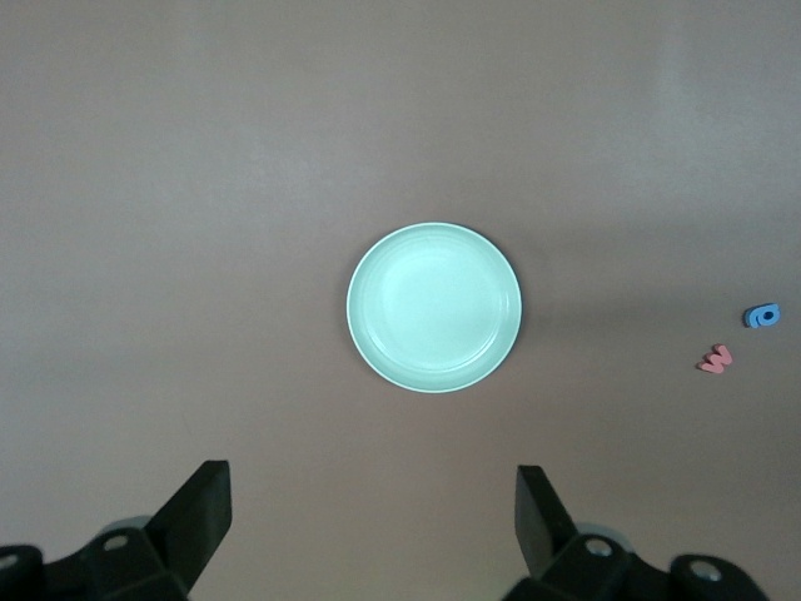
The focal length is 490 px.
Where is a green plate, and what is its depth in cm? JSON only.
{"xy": [434, 307], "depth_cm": 57.7}
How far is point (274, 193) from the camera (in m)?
0.565
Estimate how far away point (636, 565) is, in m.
0.103
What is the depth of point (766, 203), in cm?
53.8
